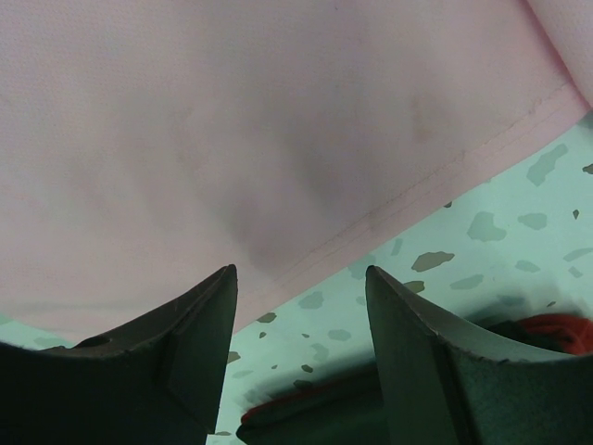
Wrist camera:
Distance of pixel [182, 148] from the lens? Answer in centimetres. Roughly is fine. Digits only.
14
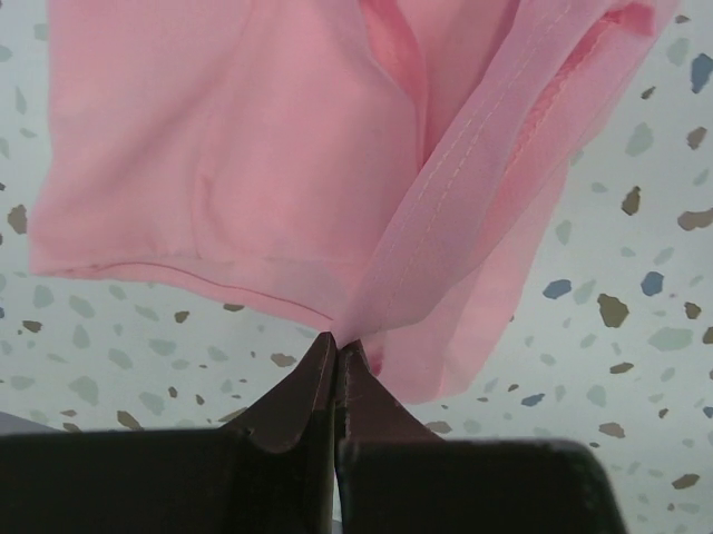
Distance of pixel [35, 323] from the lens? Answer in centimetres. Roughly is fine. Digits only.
30
